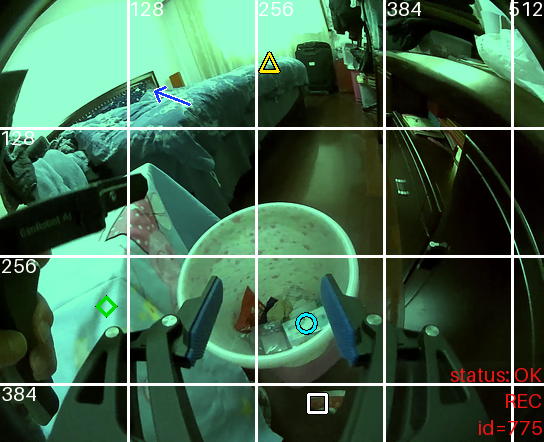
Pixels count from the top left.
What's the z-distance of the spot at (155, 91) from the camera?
74.1 inches
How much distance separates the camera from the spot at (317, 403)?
14.8 inches
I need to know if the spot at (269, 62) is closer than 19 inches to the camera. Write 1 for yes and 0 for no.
0
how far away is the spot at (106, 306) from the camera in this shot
5.5 inches
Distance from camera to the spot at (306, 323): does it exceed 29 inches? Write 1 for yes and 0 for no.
0
